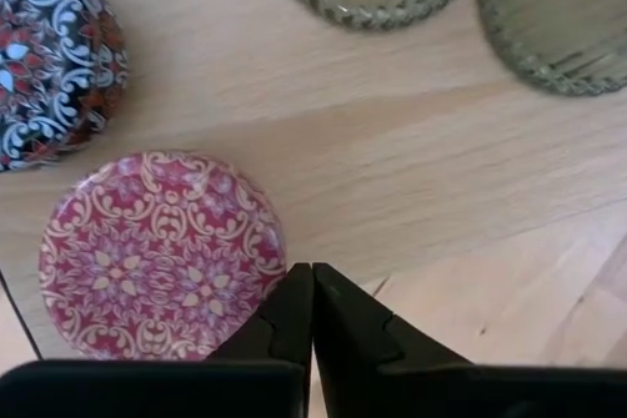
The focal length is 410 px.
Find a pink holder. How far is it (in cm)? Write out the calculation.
Pixel: (161, 256)
Edges: (40, 252), (285, 258)
Span in pixels = √((285 − 40)² + (258 − 252)²) = 245 px
Actual span ≈ 6.0 cm
Distance from the camera = focal length × actual span ÷ span in pixels = 410 × 6.0 ÷ 245 = 10.0 cm
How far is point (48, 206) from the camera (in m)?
0.133
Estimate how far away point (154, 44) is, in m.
0.126
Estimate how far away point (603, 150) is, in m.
0.137
